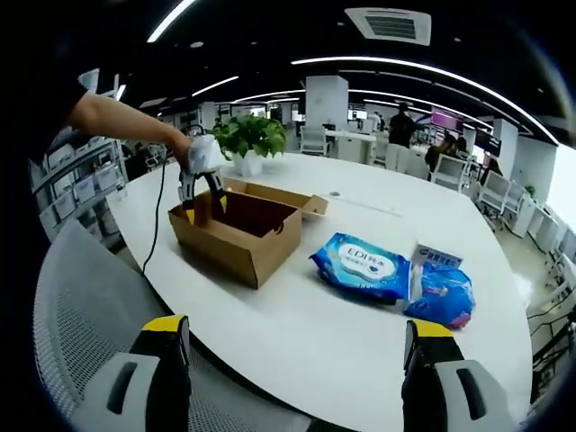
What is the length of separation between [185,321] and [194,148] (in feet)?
1.020

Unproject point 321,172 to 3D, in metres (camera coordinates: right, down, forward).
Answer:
(0.127, -0.292, 0.908)

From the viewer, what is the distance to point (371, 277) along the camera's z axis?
29.0 cm

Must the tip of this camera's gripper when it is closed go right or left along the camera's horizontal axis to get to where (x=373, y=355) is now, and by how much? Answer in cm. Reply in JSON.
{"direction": "right", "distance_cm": 9.8}

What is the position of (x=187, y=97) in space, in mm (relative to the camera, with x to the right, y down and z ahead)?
(-3481, -4285, 4236)

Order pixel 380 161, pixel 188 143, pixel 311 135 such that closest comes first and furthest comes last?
pixel 188 143, pixel 380 161, pixel 311 135

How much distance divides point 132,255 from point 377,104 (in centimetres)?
668.9

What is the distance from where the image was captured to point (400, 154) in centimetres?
233.1

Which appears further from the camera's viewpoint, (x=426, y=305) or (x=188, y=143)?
(x=188, y=143)

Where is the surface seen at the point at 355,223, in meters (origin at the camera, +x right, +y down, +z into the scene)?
(0.163, -0.020, 0.503)

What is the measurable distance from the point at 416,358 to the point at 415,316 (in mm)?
257

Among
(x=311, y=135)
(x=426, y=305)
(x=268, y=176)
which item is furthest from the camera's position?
(x=311, y=135)

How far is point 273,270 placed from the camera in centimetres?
34.8

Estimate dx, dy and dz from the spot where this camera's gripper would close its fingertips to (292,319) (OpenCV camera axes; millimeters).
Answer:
(-18, 81, 142)

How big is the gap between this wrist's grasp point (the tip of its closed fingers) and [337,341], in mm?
157

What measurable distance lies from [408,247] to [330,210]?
9.99 inches

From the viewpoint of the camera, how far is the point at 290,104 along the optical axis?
4908mm

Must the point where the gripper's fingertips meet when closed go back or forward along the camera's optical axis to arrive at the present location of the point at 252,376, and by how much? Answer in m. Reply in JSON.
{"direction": "forward", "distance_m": 0.062}

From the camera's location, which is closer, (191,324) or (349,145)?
(191,324)

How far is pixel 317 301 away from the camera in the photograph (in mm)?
298

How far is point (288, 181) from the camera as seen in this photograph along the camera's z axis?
78.5cm

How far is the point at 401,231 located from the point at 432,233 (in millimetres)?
112

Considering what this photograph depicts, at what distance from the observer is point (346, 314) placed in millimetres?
274

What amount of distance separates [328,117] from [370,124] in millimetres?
1241

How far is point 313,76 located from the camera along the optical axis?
422.8 centimetres

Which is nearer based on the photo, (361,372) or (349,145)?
(361,372)

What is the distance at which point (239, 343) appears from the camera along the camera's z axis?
23.2 cm
